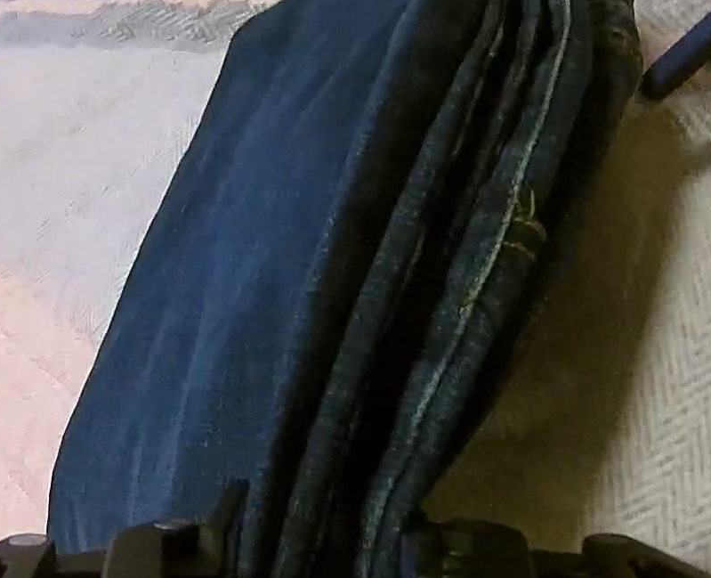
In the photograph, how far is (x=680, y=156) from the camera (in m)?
0.257

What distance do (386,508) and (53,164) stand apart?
1.506ft

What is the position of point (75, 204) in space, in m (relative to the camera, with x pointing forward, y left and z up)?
(0.439, 0.198, 0.063)

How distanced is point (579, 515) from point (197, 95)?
347 millimetres

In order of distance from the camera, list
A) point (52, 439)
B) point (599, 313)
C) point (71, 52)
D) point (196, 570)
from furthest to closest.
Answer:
point (71, 52), point (52, 439), point (599, 313), point (196, 570)

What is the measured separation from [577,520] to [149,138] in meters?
0.356

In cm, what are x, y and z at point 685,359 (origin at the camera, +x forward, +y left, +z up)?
(22.6, -12.4, -2.4)

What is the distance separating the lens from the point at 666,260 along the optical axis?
0.243 m

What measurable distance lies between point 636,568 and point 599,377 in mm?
163

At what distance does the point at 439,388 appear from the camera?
0.116 m

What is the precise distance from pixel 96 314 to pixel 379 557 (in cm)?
31.6

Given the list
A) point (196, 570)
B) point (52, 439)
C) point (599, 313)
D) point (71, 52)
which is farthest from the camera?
point (71, 52)

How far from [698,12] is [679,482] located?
22.3cm

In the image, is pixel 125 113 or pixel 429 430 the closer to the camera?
pixel 429 430

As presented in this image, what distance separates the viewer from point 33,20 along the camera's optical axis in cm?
63.2

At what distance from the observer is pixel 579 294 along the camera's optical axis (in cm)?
25.2

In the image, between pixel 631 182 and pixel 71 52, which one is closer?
pixel 631 182

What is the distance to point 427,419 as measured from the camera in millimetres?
115

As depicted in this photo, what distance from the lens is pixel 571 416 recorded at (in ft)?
0.773

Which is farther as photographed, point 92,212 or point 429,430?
point 92,212

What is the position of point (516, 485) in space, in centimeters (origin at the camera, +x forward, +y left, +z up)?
(23.3, -6.0, -7.2)

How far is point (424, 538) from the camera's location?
0.102 m

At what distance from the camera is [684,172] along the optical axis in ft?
0.829
